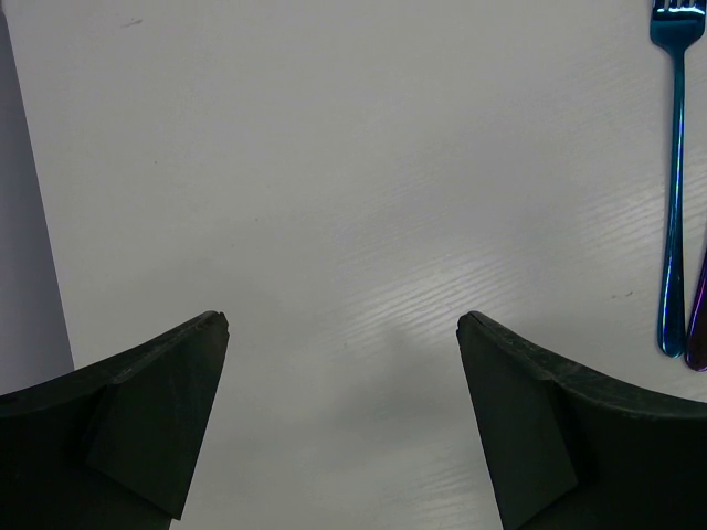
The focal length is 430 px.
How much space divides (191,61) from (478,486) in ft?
1.121

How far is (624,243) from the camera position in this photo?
219mm

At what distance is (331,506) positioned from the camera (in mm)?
249

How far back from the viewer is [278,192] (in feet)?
0.929

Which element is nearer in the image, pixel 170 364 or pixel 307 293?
pixel 170 364

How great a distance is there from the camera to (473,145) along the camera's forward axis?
0.248 metres

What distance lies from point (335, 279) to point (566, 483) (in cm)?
20.0

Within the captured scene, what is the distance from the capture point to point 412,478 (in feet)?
0.778

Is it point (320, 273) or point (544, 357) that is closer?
point (544, 357)

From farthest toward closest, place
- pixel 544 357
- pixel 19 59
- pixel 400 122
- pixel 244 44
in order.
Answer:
pixel 19 59
pixel 244 44
pixel 400 122
pixel 544 357

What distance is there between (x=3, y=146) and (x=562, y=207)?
44.6cm

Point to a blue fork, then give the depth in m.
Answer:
[674,189], 0.214 m

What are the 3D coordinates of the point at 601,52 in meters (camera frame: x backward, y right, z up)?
(-0.233, 0.133, 0.119)

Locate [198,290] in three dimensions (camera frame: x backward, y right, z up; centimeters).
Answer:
(-29.3, -10.8, -1.3)

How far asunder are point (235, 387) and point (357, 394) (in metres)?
0.082

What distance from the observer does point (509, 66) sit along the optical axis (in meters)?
0.247

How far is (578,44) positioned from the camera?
23.7cm

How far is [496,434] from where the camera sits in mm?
110
